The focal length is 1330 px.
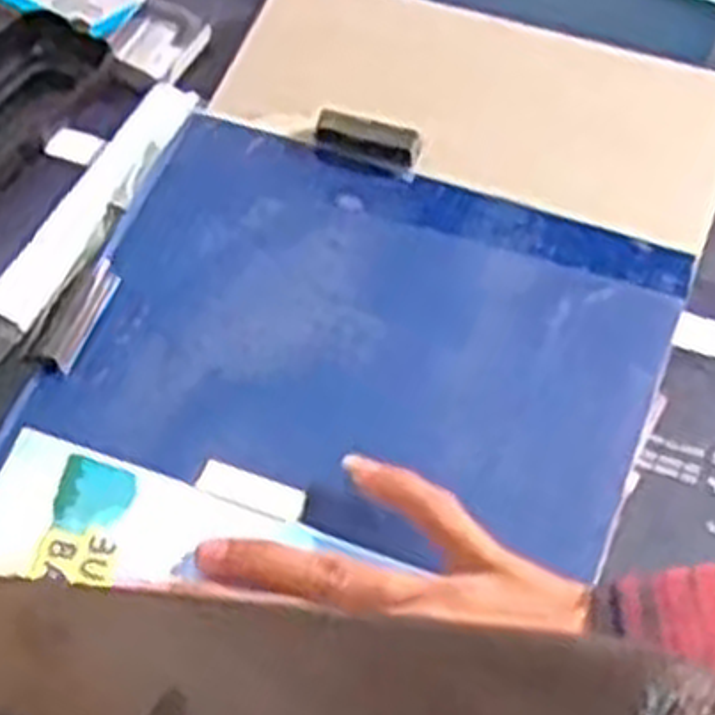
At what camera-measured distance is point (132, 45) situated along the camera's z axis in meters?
0.58

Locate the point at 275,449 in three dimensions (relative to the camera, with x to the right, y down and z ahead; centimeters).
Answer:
(-2.8, 3.2, 45.7)

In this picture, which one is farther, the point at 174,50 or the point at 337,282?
the point at 174,50

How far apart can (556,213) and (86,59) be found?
21.7 centimetres

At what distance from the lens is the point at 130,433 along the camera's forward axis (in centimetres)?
46.0

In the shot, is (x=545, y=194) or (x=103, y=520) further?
(x=545, y=194)

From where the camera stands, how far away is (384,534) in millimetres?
441

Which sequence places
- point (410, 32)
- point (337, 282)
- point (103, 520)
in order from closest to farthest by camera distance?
point (103, 520) < point (337, 282) < point (410, 32)

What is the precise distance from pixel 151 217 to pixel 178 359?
6.5 centimetres

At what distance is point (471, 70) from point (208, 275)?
0.14m

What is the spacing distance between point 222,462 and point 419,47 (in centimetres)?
20.8

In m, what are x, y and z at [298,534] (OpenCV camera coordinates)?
(-0.020, 0.059, 0.441)

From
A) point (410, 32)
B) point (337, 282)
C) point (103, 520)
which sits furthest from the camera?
point (410, 32)

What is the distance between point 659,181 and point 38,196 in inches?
9.85

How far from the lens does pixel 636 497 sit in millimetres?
479

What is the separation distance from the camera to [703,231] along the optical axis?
1.671 ft

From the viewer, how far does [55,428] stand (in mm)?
462

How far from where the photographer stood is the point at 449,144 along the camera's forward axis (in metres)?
0.53

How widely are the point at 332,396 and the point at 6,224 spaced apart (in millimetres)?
165

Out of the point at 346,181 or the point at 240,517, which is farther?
the point at 346,181

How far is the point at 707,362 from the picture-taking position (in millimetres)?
512

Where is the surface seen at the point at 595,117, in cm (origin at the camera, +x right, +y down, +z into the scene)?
(9.5, -9.6, 54.3)

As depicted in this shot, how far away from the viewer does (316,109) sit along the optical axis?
0.54 metres
